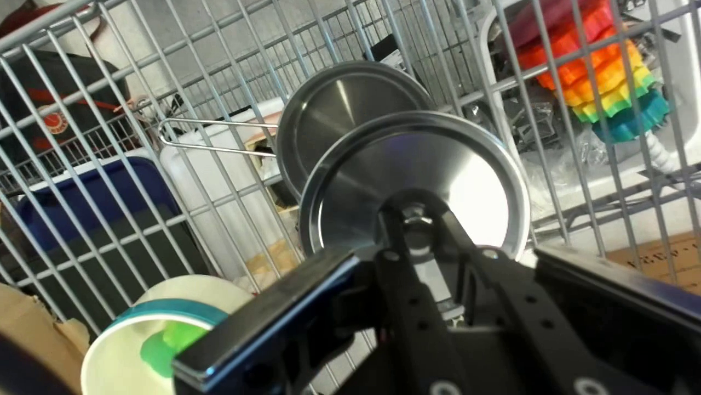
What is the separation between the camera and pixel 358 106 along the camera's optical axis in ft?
0.815

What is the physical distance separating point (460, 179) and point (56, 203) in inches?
30.64

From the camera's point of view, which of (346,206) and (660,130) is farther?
(660,130)

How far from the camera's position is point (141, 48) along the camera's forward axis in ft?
3.081

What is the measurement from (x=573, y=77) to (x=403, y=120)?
52.0 cm

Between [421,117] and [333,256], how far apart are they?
8.4 cm

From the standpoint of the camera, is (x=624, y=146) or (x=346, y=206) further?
(x=624, y=146)

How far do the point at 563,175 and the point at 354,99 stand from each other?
0.604 meters

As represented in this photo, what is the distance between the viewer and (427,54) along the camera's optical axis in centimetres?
79.9

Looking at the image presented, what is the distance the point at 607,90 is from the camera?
572mm

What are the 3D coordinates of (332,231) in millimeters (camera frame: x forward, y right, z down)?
(193, -9, 16)

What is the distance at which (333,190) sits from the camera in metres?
0.188

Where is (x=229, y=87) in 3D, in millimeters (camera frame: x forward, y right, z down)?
(859, -261, -238)

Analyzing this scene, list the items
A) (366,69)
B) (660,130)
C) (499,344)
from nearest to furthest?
(499,344) → (366,69) → (660,130)

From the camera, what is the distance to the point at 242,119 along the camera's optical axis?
0.678 meters

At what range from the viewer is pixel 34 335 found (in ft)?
0.998

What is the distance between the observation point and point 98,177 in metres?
0.696
